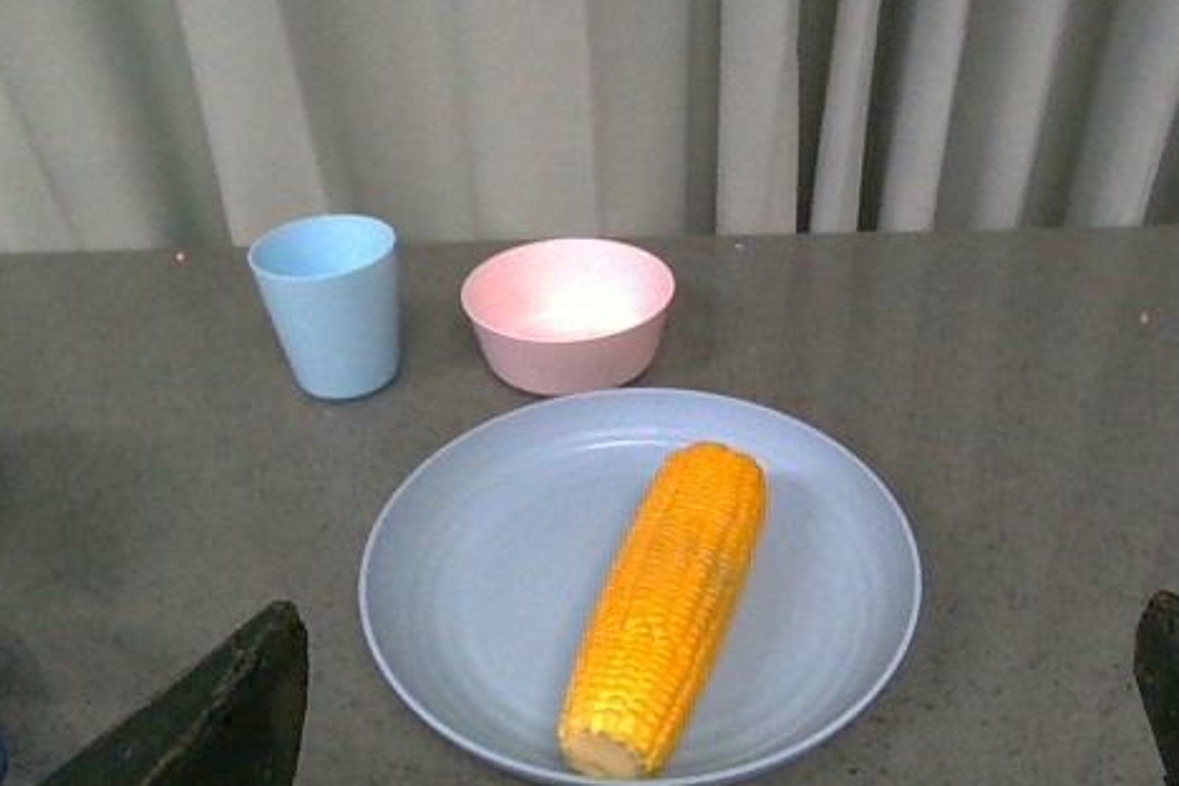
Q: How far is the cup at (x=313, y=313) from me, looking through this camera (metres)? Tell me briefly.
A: 0.508 metres, roughly.
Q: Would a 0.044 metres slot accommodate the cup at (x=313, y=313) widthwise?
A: no
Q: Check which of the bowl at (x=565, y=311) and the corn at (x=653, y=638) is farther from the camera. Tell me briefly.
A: The bowl is farther.
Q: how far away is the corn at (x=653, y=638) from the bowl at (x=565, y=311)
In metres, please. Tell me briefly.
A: ~0.295 metres
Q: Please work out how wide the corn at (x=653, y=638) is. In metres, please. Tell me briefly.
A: I'd say 0.047 metres.
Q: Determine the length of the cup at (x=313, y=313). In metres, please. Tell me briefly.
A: 0.102 metres.
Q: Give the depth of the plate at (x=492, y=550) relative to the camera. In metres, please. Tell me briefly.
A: Roughly 0.436 metres.
